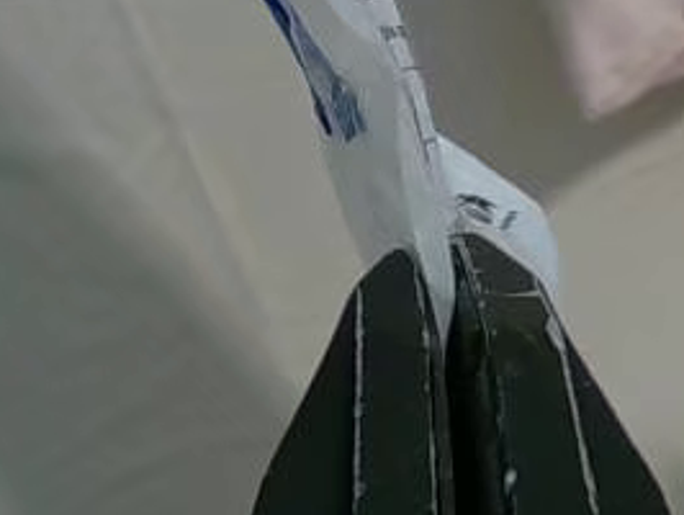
- I wonder if the spot at pixel <428, 441> is further away from the camera than the spot at pixel <129, 464>.
- No
- Check whether the distance from the camera to the spot at pixel <345, 493> is below 3 centimetres.
- No
- Estimate the real-world distance between the spot at pixel <91, 374> and the spot at pixel <345, 493>. [cm]
- 43.0 centimetres
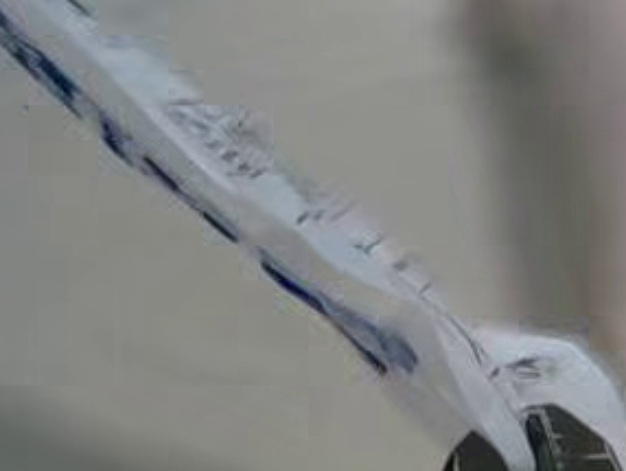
- I wonder if the spot at pixel <327, 270> is further away from the camera than the spot at pixel <252, 373>.
- No
- Check whether the distance from the camera to the spot at pixel <346, 279> is below 5.5 centimetres.
- No
- Estimate the real-world distance between the spot at pixel <346, 279> and the spot at pixel <252, 373>. [cm]
- 39.4 centimetres
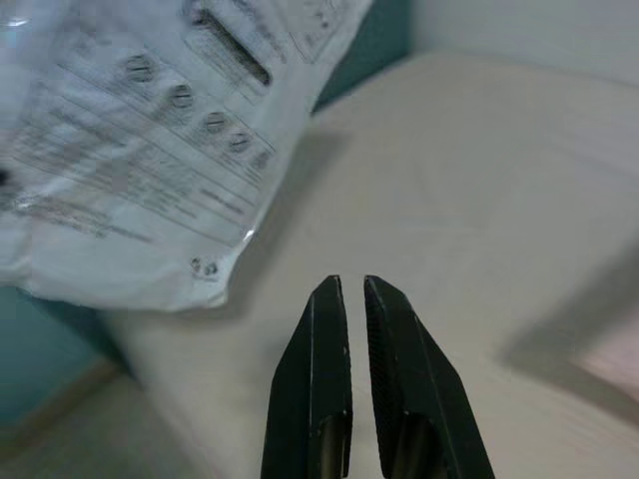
- I wonder if the spot at pixel <35, 209> is further away from the camera than the spot at pixel <450, 91>.
- No
- Check whether the distance from the camera to the spot at pixel <556, 396> is below 60 centimetres.
- Yes
- Estimate the real-world distance between the spot at pixel <231, 26> and the spot at pixel <35, 209>. [cm]
- 14.6 centimetres
